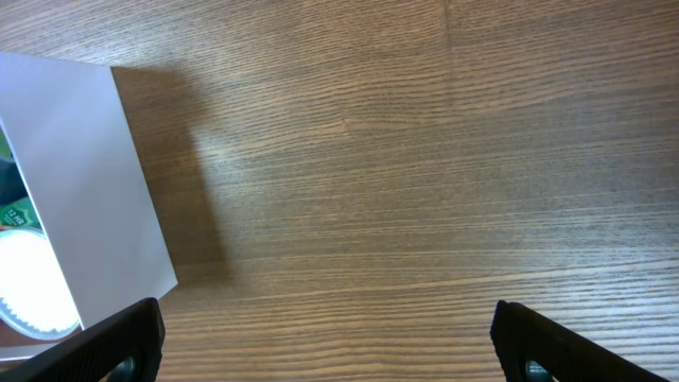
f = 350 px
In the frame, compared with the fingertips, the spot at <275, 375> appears lower.
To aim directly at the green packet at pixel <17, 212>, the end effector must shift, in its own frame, down.
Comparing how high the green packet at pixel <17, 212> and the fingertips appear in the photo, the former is higher.
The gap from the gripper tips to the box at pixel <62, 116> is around 23 cm.
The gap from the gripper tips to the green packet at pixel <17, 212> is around 23 cm.
